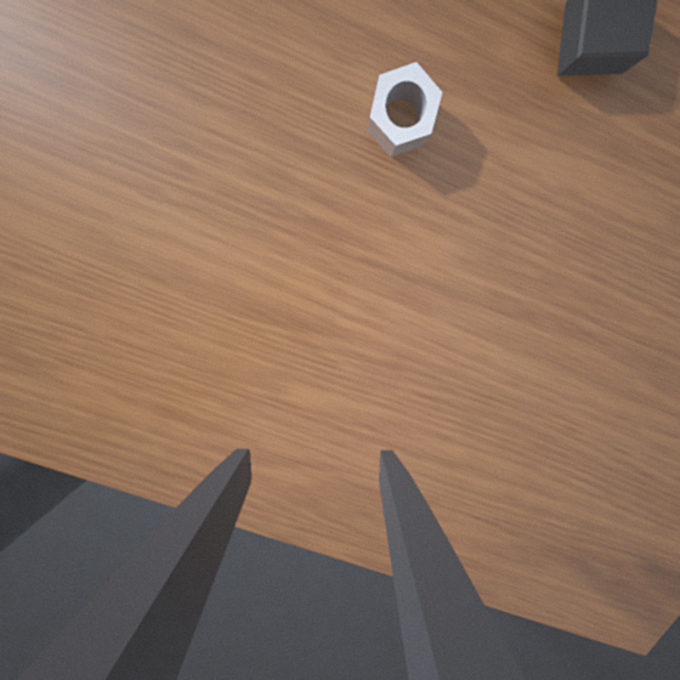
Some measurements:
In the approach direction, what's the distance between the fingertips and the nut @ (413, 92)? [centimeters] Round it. Still 11 centimeters.
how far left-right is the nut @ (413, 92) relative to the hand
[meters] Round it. From here, 0.05 meters right.
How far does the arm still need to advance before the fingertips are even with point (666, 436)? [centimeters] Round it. Roughly 13 centimeters.
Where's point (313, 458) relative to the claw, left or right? Hmm, left.
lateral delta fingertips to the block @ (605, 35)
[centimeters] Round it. Maybe 16 centimeters right.
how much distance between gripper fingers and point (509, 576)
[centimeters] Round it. Point (509, 576) is 30 centimeters away.
